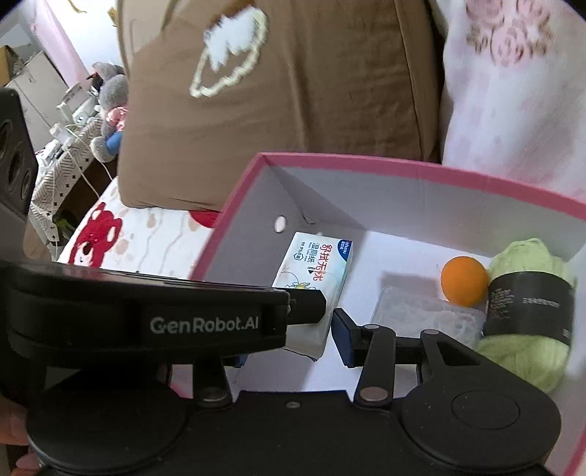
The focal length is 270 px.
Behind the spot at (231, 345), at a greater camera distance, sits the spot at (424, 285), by 14.2 cm.
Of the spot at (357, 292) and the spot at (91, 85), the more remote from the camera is the spot at (91, 85).
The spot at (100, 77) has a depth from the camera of 76.7 cm.
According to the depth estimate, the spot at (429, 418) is 4.5 cm from the camera.
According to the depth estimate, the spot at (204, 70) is 25.3 cm from the camera.
